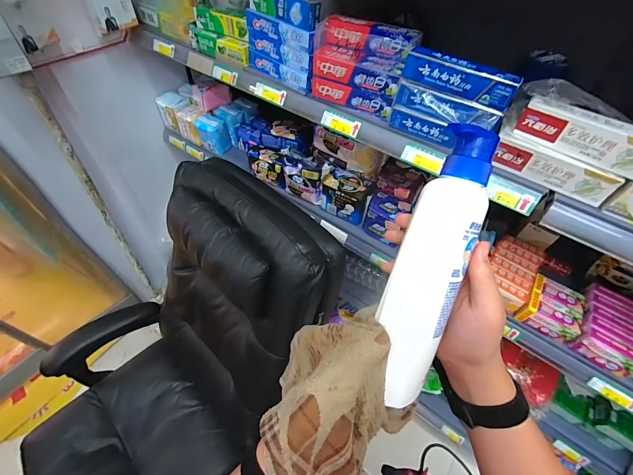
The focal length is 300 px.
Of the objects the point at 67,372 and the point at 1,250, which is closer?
the point at 67,372

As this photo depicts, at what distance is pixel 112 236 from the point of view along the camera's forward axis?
134.6 centimetres

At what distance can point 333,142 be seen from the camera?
0.880 m

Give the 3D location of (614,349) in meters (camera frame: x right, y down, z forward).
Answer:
(0.654, 0.246, 0.665)

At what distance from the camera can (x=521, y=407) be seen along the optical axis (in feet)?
0.901

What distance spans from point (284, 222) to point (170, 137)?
0.894 m

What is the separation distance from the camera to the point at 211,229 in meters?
0.663

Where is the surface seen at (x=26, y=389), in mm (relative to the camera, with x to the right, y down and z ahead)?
(-1404, 738, 1467)

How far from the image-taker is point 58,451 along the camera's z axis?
36.62 inches

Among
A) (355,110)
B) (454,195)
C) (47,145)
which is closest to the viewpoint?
(454,195)

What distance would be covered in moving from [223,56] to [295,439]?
871mm

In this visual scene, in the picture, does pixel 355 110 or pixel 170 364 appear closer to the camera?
pixel 355 110

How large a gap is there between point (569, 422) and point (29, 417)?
2.162 metres

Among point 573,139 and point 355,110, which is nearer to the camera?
point 573,139

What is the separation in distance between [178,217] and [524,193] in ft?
2.360

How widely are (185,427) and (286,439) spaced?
0.956 m

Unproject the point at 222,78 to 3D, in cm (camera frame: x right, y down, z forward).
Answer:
(-25.2, -42.5, 81.0)

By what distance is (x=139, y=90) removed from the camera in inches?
43.08

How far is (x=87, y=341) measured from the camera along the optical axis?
3.254 ft

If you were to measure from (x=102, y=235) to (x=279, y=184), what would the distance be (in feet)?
2.892

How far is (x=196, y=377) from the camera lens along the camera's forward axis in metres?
1.013

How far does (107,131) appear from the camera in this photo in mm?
1101

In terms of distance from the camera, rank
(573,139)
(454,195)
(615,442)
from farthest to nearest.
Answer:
(615,442)
(573,139)
(454,195)
